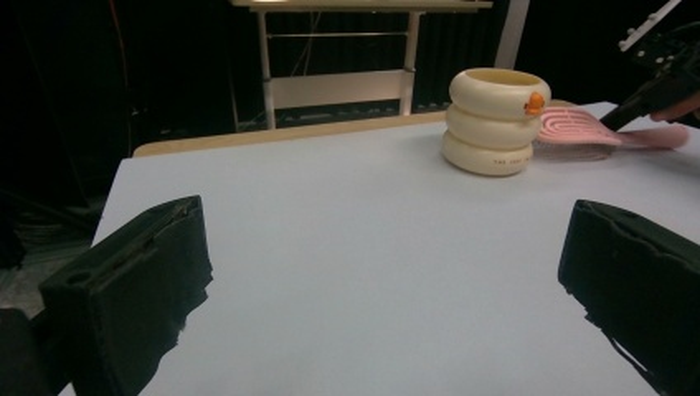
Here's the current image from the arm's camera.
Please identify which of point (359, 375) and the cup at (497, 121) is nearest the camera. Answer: Point (359, 375)
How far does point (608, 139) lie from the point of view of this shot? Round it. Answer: 44 centimetres
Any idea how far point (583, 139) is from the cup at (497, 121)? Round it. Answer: 16 centimetres
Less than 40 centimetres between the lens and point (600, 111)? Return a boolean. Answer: False
